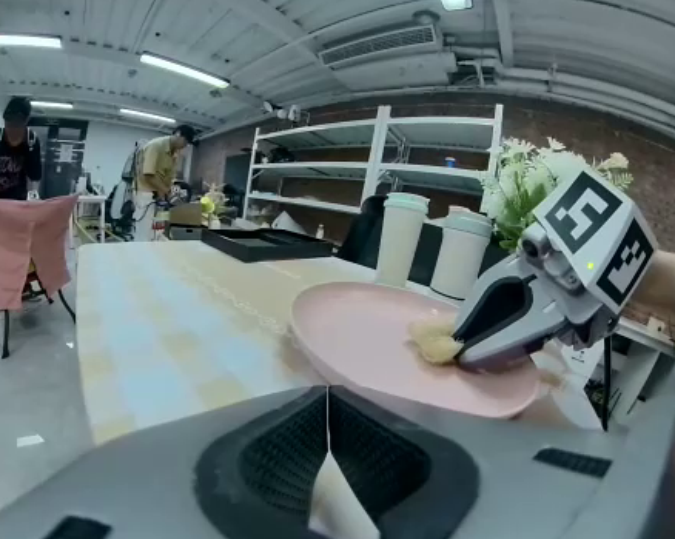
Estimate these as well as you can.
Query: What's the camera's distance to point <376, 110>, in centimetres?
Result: Roughly 254.6 cm.
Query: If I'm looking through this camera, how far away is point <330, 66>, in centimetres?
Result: It's 215.9 cm away.
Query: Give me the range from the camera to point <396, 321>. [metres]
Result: Approximately 0.305 m.
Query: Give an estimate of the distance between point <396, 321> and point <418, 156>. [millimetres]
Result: About 2506 mm, straight-line.
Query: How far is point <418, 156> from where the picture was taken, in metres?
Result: 2.306 m or so.
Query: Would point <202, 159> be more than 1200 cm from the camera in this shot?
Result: No
